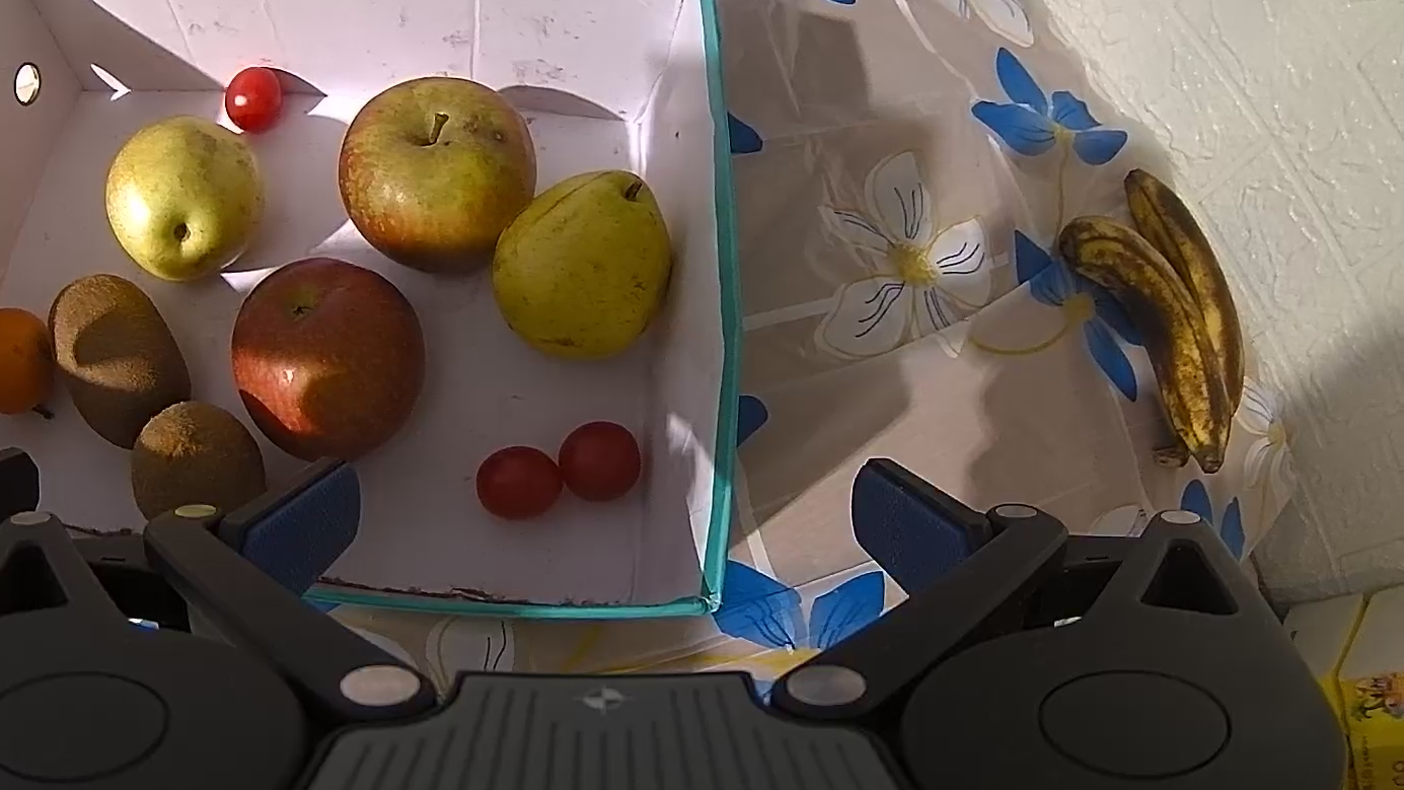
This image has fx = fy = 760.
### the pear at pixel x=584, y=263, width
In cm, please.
5.8 centimetres

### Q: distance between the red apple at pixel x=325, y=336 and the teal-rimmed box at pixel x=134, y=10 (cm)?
17.7 centimetres

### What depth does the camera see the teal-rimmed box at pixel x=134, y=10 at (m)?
0.259 metres

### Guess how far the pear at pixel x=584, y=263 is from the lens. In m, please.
0.226 metres

